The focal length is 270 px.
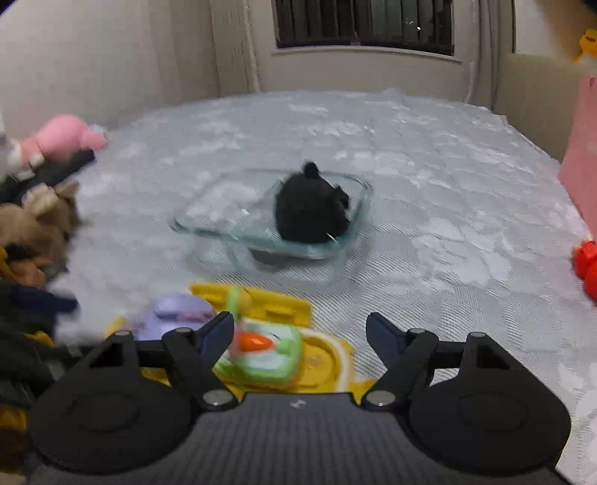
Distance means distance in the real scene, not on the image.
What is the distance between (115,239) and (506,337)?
486 mm

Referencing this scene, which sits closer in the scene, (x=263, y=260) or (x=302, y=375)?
(x=302, y=375)

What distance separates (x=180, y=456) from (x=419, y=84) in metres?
2.209

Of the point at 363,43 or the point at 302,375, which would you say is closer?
the point at 302,375

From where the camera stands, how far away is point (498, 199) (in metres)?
0.344

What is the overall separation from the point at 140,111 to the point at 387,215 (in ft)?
5.496

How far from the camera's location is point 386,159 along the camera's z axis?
458 millimetres

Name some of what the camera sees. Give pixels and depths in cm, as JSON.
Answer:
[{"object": "green toy", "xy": [261, 354], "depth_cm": 16.2}]

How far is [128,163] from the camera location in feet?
2.028

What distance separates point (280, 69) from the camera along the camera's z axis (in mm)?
1849

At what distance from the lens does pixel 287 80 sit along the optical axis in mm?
1886

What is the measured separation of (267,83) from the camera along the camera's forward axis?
193.8 centimetres

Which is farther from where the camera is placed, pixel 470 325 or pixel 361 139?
pixel 361 139

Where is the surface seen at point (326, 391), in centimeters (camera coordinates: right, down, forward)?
(1.9, 9.3, 16.8)

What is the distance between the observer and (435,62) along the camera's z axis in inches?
57.91

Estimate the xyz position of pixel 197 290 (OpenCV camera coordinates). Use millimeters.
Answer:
(-90, 35, 238)

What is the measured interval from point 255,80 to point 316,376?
2278 mm

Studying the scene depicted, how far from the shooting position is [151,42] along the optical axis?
3.945 ft
